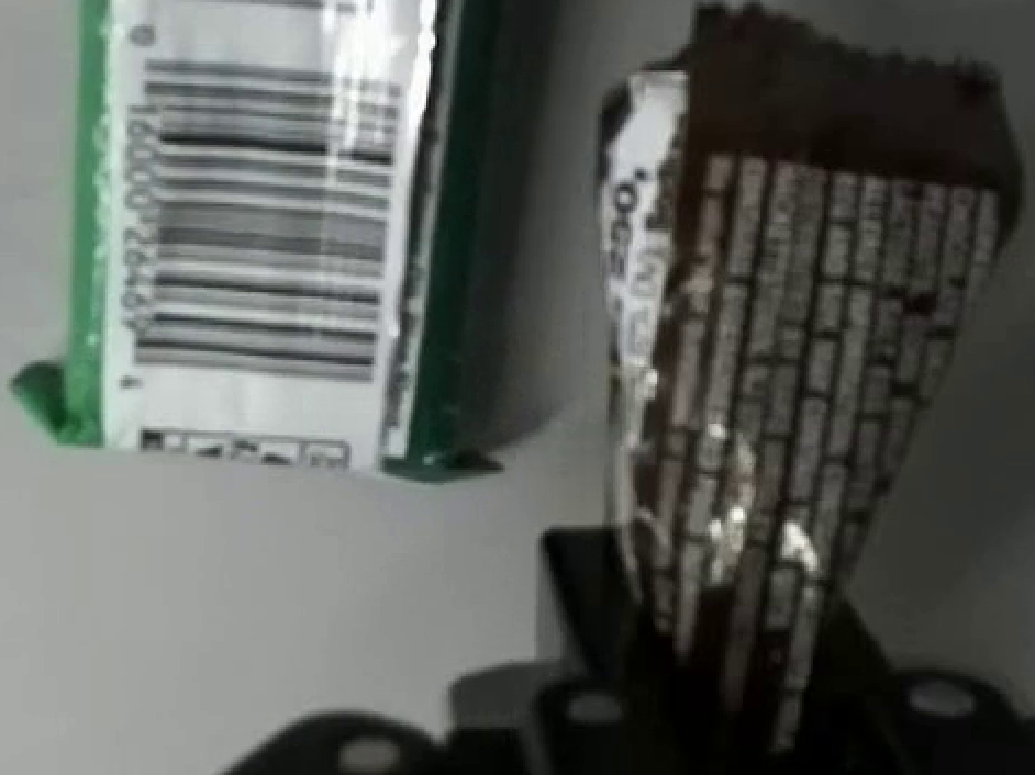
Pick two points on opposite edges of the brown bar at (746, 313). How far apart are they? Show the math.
Real span ≈ 4.8 cm
Opposite edges: (633, 582), (859, 48)
Apparent span = √((859 − 633)² + (582 − 48)²) = 580 px
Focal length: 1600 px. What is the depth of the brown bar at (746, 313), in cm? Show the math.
Distance from the camera = focal length × real span ÷ apparent span = 1600 × 4.8 ÷ 580 = 13.2 cm
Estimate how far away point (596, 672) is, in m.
0.132
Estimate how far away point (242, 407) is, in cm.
16.8
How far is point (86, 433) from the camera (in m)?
0.171
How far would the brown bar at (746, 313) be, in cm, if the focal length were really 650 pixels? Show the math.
Distance from the camera = focal length × real span ÷ apparent span = 650 × 4.8 ÷ 580 = 5.4 cm
